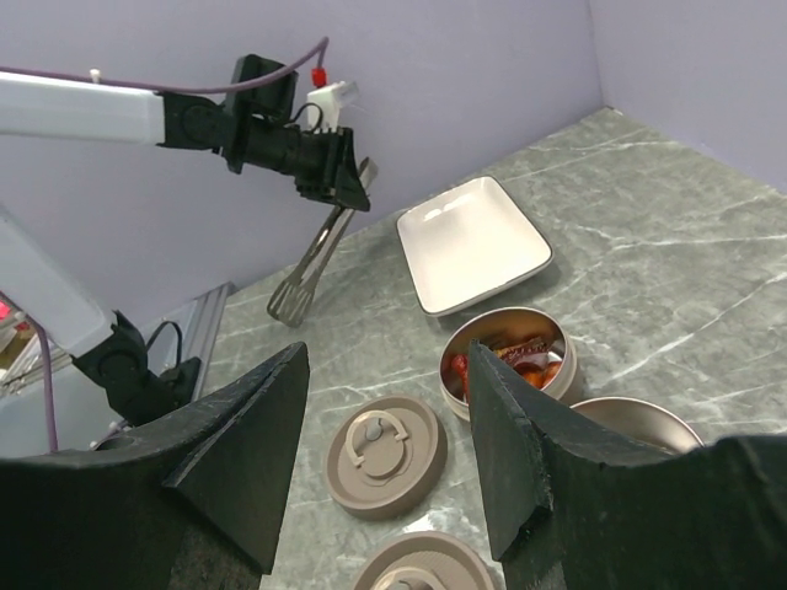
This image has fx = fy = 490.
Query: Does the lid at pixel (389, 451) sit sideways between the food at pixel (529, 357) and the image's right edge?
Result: no
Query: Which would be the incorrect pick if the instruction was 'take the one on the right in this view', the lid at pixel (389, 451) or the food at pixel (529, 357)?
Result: the lid
